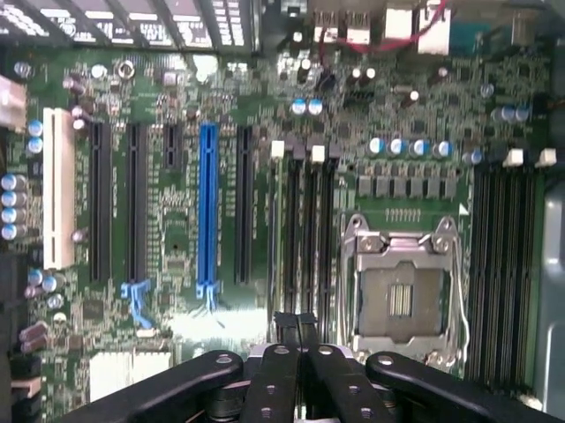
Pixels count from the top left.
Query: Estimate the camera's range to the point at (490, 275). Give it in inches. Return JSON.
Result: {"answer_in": 8.4}
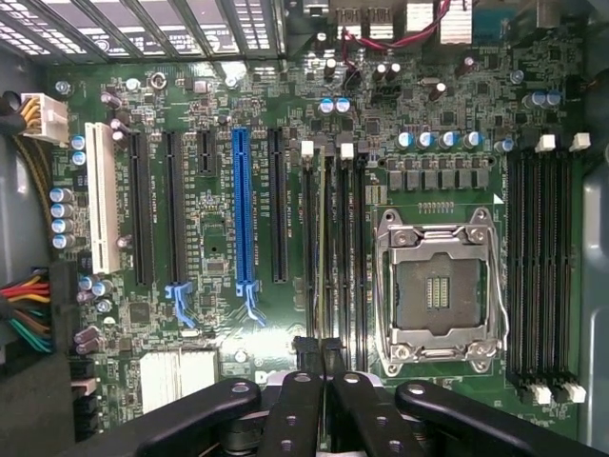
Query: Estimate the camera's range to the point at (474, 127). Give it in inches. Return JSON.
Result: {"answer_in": 8.9}
